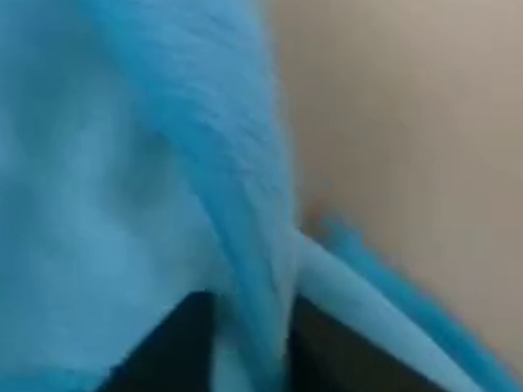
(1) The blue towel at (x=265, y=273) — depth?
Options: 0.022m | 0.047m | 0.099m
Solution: 0.099m
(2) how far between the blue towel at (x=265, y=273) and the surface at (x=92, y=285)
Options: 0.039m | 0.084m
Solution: 0.039m
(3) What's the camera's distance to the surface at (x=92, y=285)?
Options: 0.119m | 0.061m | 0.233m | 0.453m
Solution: 0.119m
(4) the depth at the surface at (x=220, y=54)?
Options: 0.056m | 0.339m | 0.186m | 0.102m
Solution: 0.102m
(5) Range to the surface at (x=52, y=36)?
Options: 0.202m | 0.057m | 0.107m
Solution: 0.107m
